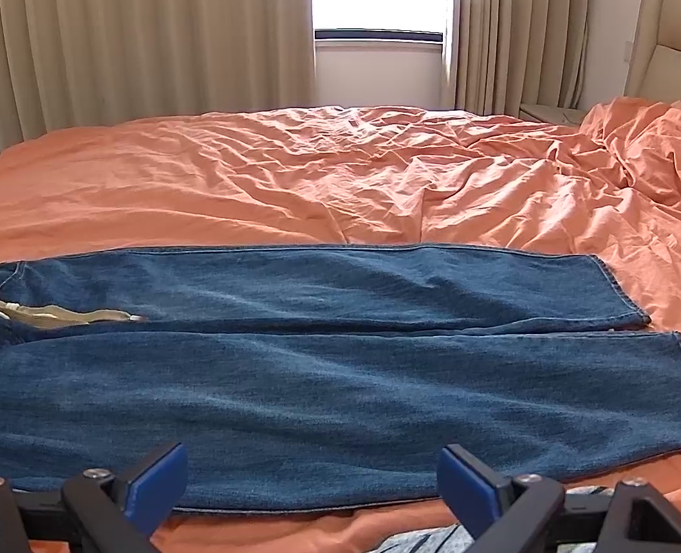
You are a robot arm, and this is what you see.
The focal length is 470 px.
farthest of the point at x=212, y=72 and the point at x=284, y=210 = point at x=212, y=72
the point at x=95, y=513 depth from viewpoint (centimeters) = 7
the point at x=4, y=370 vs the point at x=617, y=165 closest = point at x=4, y=370
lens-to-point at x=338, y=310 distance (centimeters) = 54
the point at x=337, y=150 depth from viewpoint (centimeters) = 99
